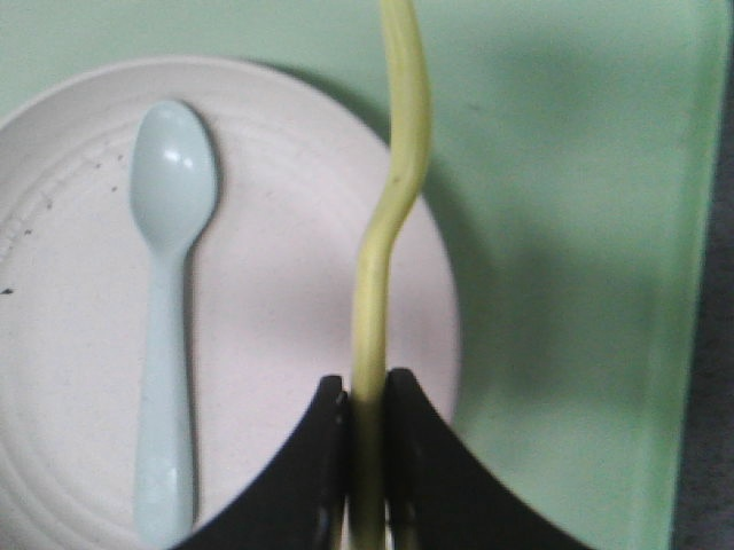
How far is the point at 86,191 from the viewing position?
21.9cm

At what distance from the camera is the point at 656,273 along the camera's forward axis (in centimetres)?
20.6

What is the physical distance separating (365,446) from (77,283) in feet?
0.54

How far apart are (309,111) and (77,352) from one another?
126 millimetres

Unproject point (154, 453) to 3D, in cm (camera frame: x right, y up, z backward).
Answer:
(-7.5, -6.9, -20.5)

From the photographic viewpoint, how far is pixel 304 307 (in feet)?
0.69

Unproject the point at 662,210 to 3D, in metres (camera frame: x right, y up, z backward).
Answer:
(0.109, 0.019, -0.207)

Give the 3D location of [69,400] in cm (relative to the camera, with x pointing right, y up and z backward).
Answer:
(-11.1, -5.2, -21.5)

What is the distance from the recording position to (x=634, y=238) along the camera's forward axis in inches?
8.17

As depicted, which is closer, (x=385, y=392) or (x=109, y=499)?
(x=385, y=392)

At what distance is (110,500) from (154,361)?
5.5cm

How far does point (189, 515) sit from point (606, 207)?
0.19m

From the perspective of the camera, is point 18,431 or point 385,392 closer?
point 385,392

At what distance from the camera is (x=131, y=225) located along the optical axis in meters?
0.22

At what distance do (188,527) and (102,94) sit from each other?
15.8 centimetres

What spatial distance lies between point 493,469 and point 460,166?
0.11 m

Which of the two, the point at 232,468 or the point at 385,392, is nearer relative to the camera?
the point at 385,392

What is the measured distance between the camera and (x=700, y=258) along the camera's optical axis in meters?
0.20

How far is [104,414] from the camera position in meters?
0.21

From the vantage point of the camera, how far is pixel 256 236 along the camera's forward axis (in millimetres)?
214

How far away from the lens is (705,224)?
208 millimetres
